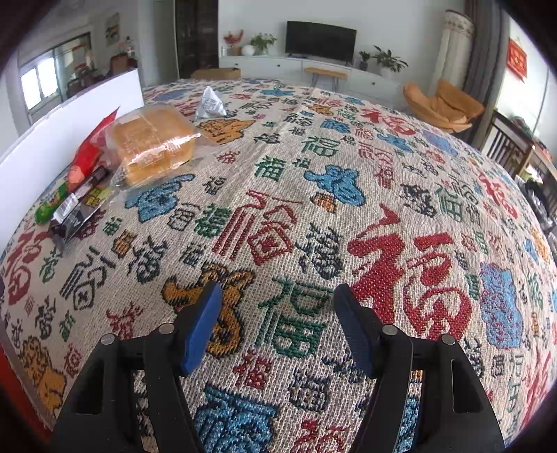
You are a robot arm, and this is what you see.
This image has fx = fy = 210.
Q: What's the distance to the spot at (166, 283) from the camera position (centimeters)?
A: The camera is 12.2 centimeters from the spot at (166, 283).
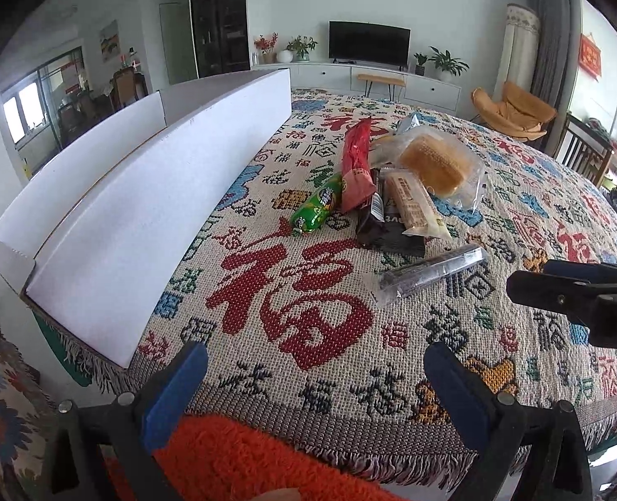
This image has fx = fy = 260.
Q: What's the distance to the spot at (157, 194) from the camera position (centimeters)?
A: The camera is 15.9 centimeters from the spot at (157, 194).
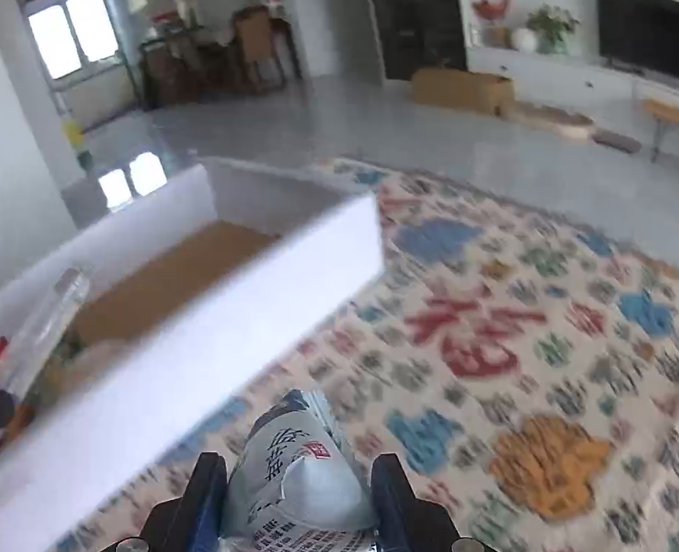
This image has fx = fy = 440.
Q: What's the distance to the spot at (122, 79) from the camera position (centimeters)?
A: The camera is 447.6 centimeters from the spot at (122, 79).
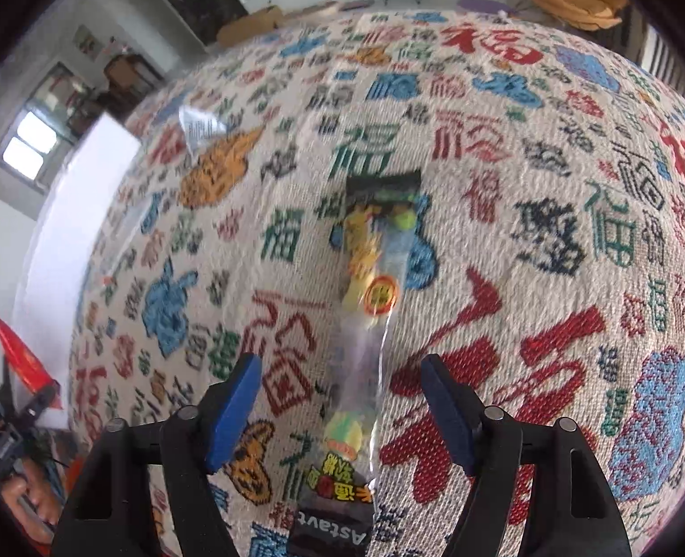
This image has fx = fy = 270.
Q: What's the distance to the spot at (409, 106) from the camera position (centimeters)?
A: The camera is 17.4 centimeters from the spot at (409, 106).
